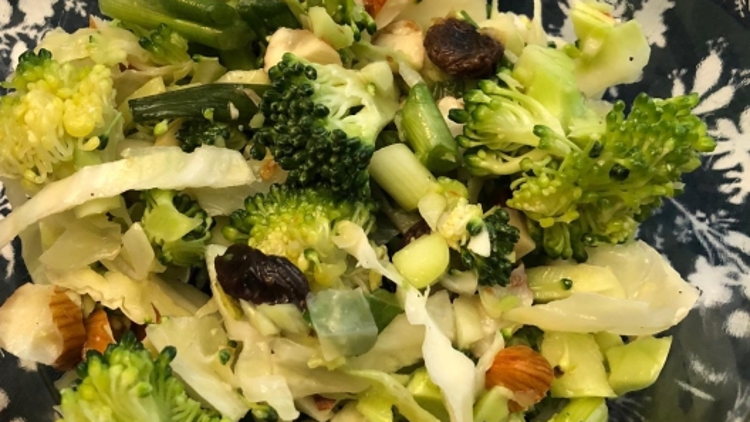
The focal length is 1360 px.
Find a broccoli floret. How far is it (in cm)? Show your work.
Location: (612, 176)
Opposite edges: (534, 229), (699, 118)
Size in pixels = √((699 - 534)² + (229 - 118)²) = 199 px
Physical size ≈ 3.3 cm
Distance = focal length · physical size / size in pixels = 1360 · 3.3 / 199 = 22.6 cm
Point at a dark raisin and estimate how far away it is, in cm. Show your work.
Location: (260, 277)
Opposite edges: (215, 262), (308, 293)
Size in pixels = √((308 - 215)² + (293 - 262)²) = 98 px
Physical size ≈ 1.6 cm
Distance = focal length · physical size / size in pixels = 1360 · 1.6 / 98 = 22.2 cm
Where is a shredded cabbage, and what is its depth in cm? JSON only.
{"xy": [120, 184], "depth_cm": 22.7}
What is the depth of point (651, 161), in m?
0.22
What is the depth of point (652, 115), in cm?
22.3
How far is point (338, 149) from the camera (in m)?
0.22
